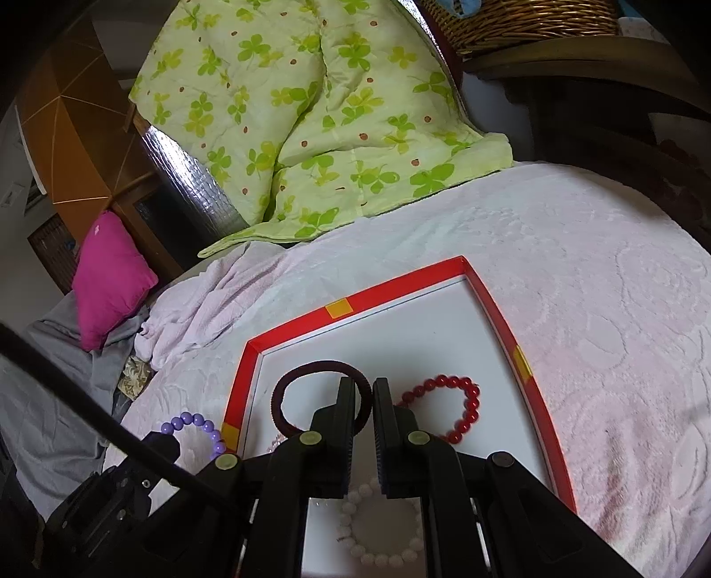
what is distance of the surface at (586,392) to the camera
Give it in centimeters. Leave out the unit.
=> 14.3
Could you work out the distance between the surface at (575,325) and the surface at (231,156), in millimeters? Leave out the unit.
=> 874
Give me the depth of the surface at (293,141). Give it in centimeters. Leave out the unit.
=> 61.2
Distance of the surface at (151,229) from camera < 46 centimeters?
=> nope
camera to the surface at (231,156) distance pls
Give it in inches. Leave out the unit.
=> 25.5
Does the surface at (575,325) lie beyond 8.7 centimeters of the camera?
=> yep
